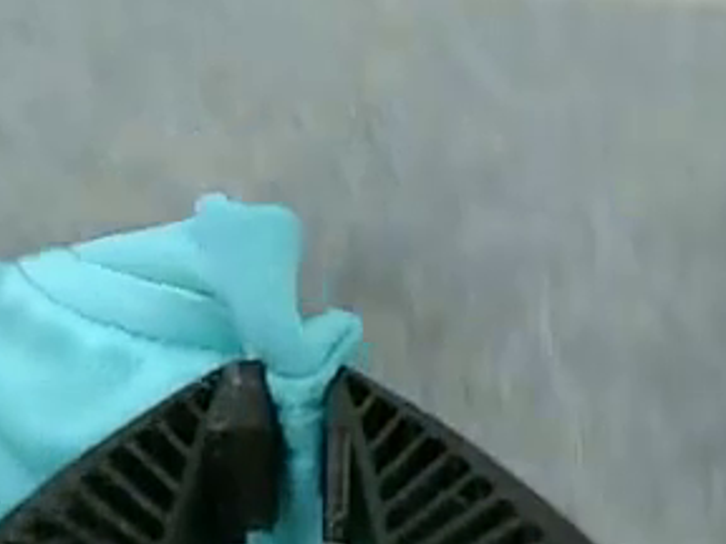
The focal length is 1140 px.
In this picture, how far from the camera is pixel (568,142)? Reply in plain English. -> Depth: 0.468 metres.
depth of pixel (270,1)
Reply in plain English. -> Somewhere near 0.456 metres.
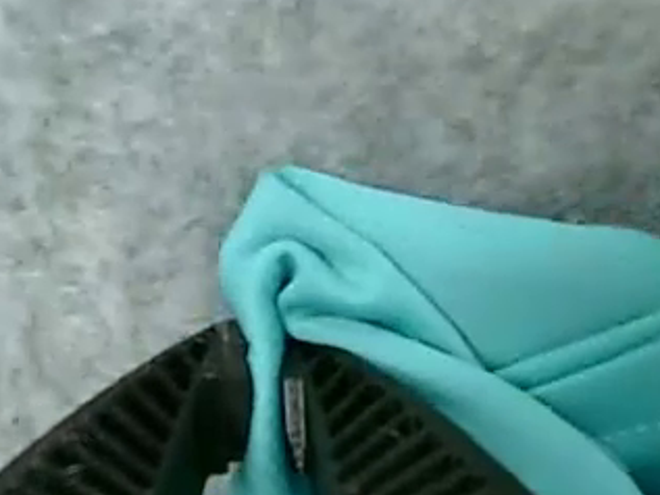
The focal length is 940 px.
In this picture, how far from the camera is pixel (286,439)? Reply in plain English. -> Depth: 0.118 metres.
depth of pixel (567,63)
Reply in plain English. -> Somewhere near 0.112 metres.
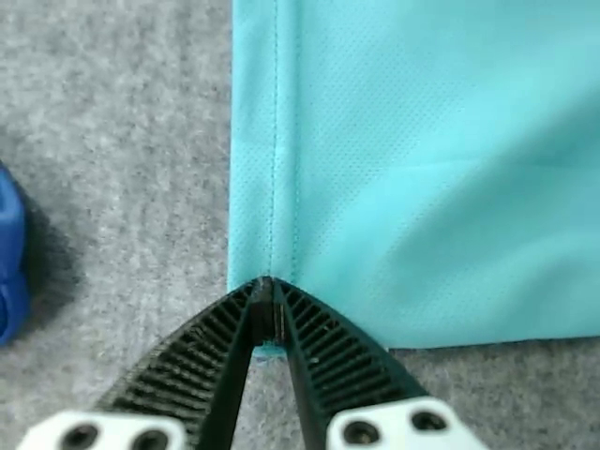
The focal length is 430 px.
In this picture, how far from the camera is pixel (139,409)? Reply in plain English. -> Depth: 0.079 metres.
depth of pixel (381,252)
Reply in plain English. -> Somewhere near 0.122 metres.
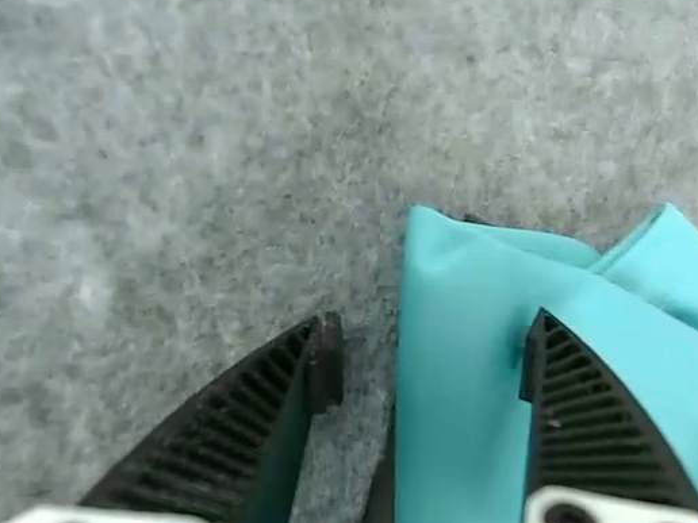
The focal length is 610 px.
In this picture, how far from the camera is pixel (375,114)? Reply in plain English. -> Depth: 0.148 metres.
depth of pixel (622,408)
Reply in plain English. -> Somewhere near 0.094 metres.
